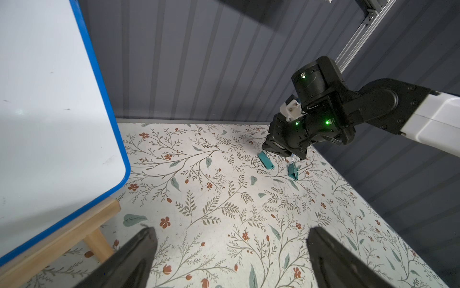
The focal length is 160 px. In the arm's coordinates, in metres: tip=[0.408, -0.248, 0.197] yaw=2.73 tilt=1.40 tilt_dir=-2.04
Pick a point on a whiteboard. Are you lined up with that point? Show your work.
Whiteboard: at (64, 164)
Spot straight below the gripper: below the picture
Offset right in the picture ≈ -0.135 m
Offset up in the picture ≈ 0.055 m
Picture right, in the arm's axes = (cos(yaw), sin(yaw)) = (cos(2.73), sin(2.73)) = (-0.916, 0.400)
Picture up, in the arm's axes = (-sin(yaw), cos(yaw)) = (-0.400, -0.916)
Move = offset right * picture right + offset up * picture up = -0.135 * (-0.916, 0.400) + 0.055 * (-0.400, -0.916) = (0.102, -0.104) m
New position = tip + move = (0.408, -0.248) + (0.102, -0.104) = (0.510, -0.352) m
Length of the move = sqrt(0.102^2 + (-0.104)^2) = 0.146 m
Lined up (within 0.02 m)? 0.146 >= 0.02, so no
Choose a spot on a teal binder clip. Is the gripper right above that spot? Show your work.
Teal binder clip: at (269, 165)
Spot straight below the gripper: below the picture
Offset right in the picture ≈ 0.175 m
Offset up in the picture ≈ 0.278 m
Picture right, in the arm's axes = (cos(yaw), sin(yaw)) = (cos(2.73), sin(2.73)) = (-0.916, 0.400)
Picture up, in the arm's axes = (-sin(yaw), cos(yaw)) = (-0.400, -0.916)
Move = offset right * picture right + offset up * picture up = 0.175 * (-0.916, 0.400) + 0.278 * (-0.400, -0.916) = (-0.272, -0.185) m
New position = tip + move = (0.408, -0.248) + (-0.272, -0.185) = (0.136, -0.433) m
Length of the move = sqrt((-0.272)^2 + (-0.185)^2) = 0.329 m
Lined up (within 0.02 m)? 0.329 >= 0.02, so no
